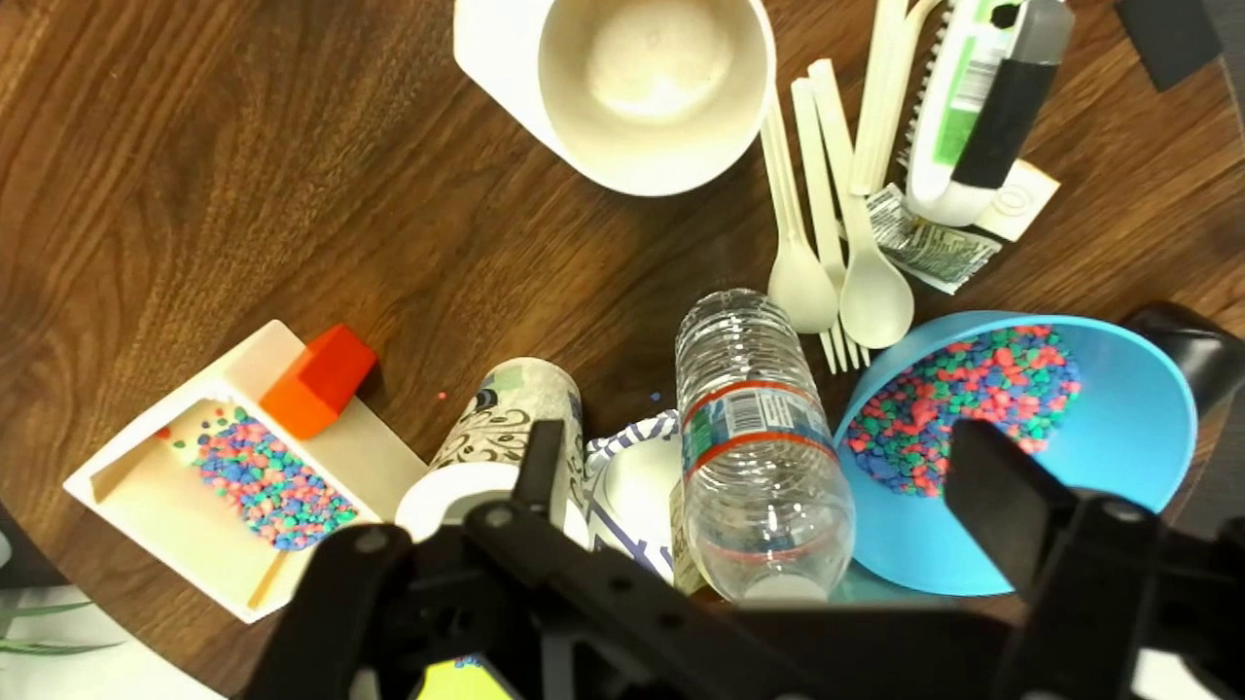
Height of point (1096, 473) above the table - 3.2 cm
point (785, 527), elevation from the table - 18.2 cm
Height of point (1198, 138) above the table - 0.0 cm
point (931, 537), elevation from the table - 3.3 cm
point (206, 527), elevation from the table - 3.3 cm
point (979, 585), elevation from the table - 5.9 cm
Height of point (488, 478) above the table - 11.7 cm
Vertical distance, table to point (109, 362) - 0.0 cm
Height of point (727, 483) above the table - 16.1 cm
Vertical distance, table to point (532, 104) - 10.8 cm
